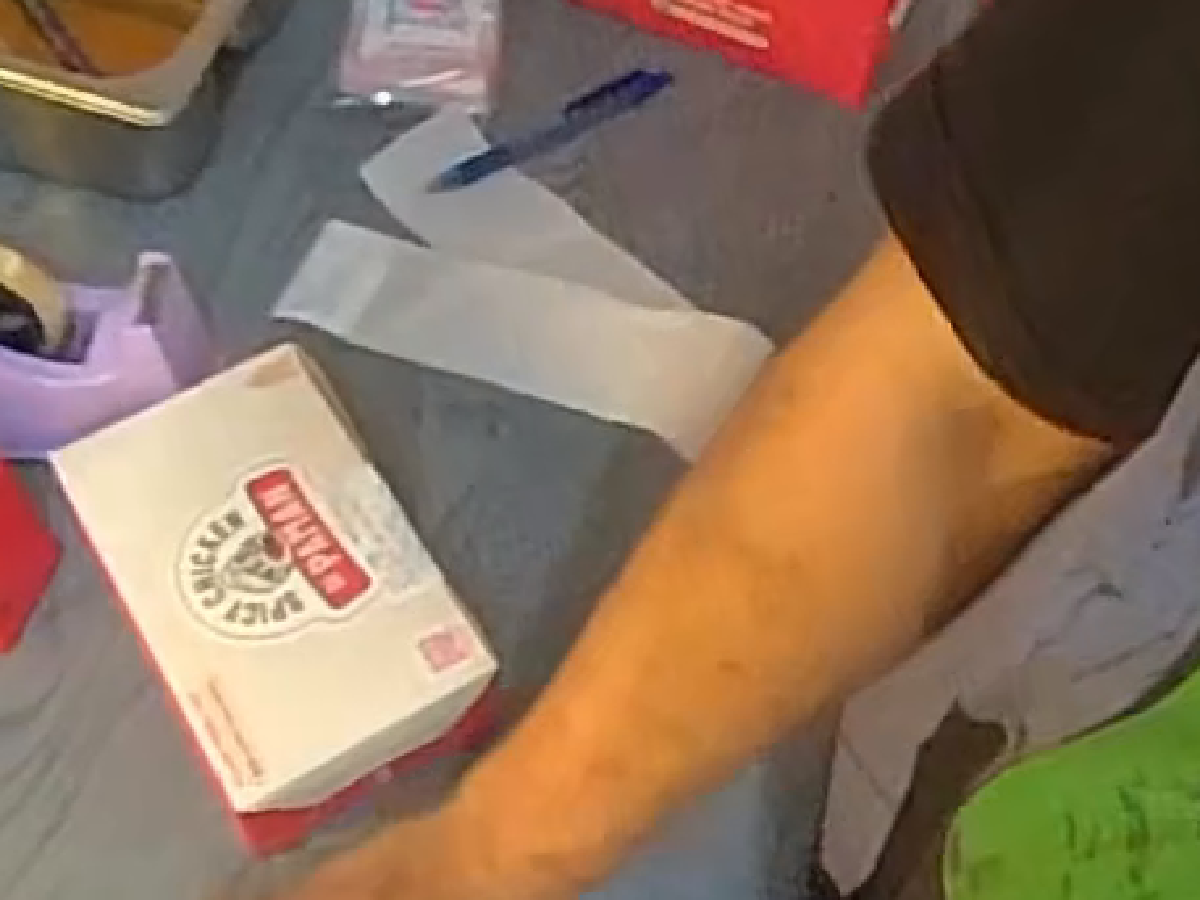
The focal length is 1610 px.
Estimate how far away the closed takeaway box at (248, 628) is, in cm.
64.5
